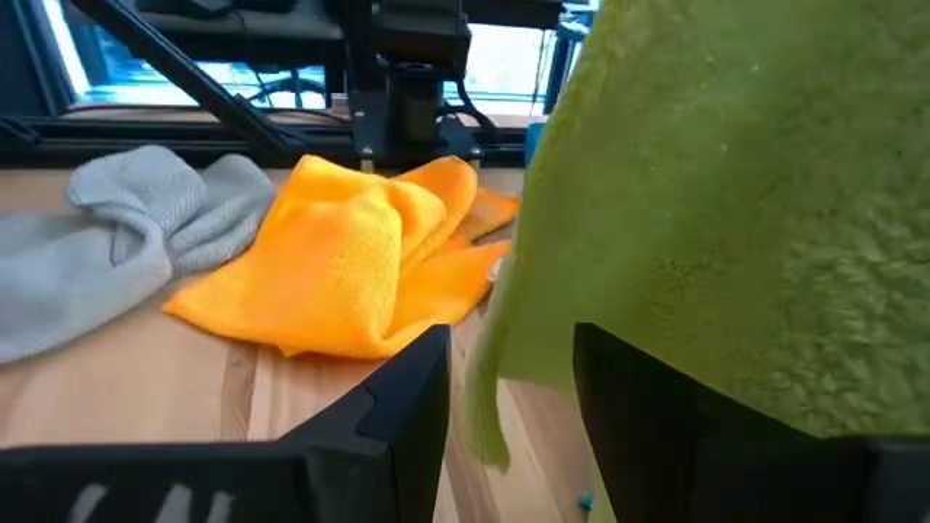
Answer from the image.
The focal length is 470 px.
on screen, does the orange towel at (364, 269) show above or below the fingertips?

above

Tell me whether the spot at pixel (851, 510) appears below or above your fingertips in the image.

below

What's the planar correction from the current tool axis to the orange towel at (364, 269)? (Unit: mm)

left: 74, then down: 43

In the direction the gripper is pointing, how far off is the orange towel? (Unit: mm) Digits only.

158

